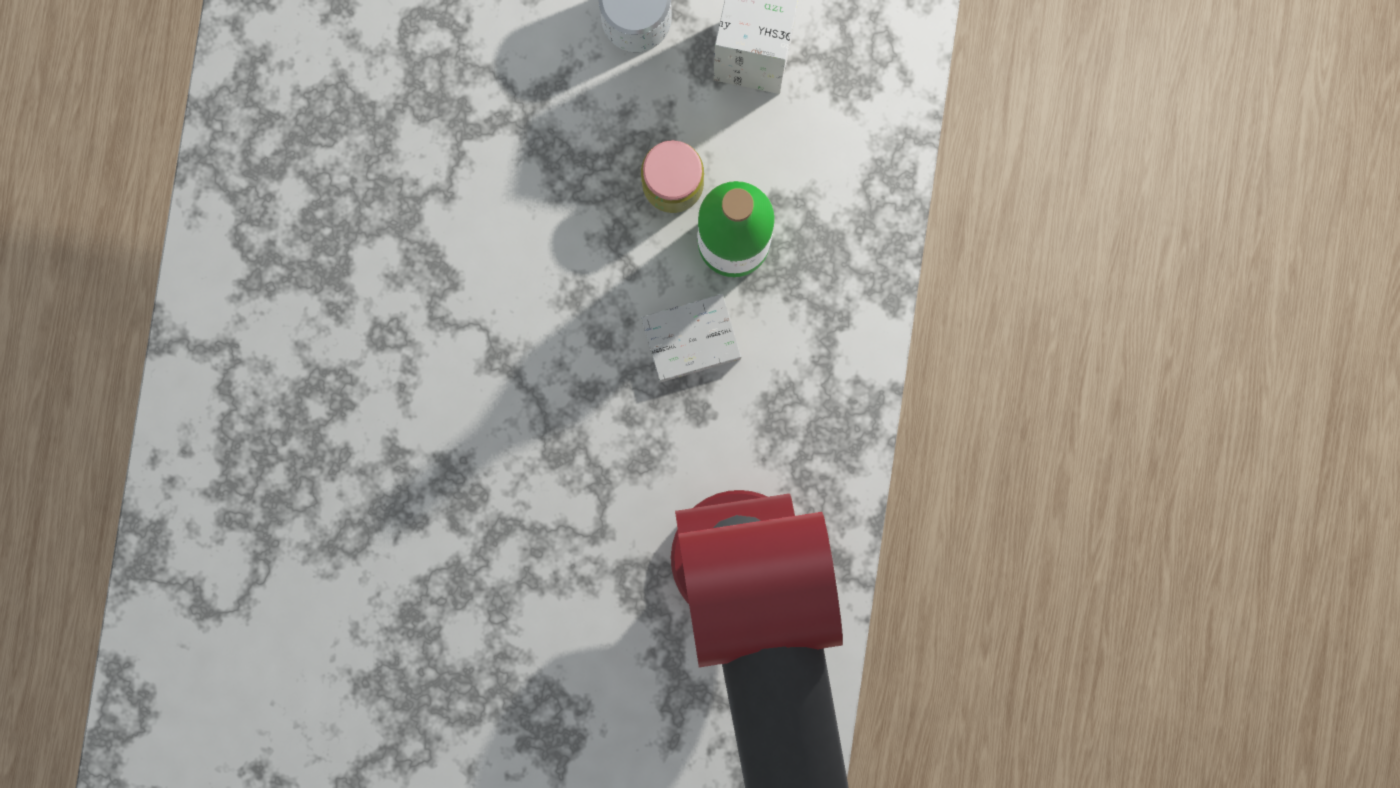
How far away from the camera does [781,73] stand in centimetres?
328.2

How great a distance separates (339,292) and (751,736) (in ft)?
3.23

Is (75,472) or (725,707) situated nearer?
(725,707)

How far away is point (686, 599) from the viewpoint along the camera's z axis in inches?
131.38

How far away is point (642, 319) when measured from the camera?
11.034ft

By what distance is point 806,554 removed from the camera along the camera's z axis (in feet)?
8.32

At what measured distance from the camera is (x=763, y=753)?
2.58 meters

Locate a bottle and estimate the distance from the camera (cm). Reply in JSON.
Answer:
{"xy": [735, 228], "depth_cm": 315.8}

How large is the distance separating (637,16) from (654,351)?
0.35 m

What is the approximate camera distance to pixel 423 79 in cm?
340.8

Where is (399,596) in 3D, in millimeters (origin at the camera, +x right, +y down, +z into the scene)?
(-313, 211, 3369)

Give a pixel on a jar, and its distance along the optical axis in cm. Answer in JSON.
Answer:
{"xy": [672, 176], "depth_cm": 330.0}

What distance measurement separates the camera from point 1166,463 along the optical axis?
13.944 feet

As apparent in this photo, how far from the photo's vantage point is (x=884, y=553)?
4.24 metres

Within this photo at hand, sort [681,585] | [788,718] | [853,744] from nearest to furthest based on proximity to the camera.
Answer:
[788,718]
[681,585]
[853,744]

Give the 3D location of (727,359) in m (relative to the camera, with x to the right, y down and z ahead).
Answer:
(0.029, -0.036, 3.360)

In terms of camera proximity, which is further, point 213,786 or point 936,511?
point 936,511

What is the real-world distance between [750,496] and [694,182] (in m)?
0.33

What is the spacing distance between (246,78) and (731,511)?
71.0cm
